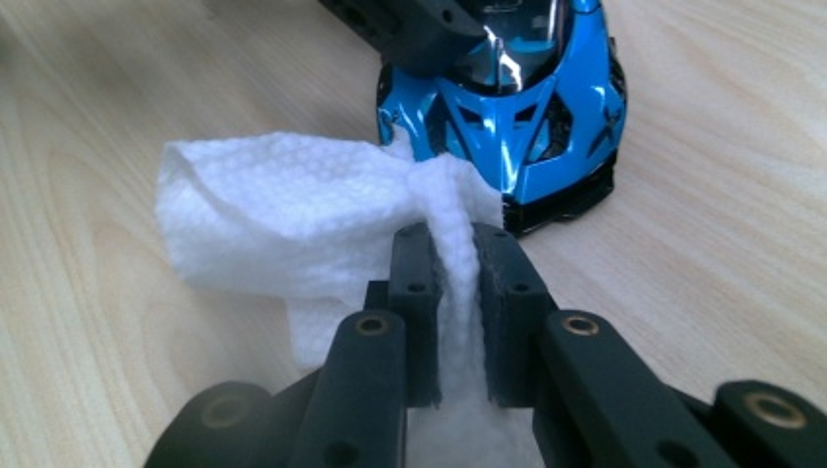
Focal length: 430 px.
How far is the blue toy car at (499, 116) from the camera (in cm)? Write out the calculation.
Physical span: about 6.3 cm
Edges: (379, 116), (625, 116)
Span in the image = 625 - 379 = 246 px
Distance from the camera = focal length * physical span / span in the image = 430 * 6.3 / 246 = 11.0 cm
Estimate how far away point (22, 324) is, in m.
0.128
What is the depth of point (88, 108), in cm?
16.5
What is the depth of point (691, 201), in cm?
11.9
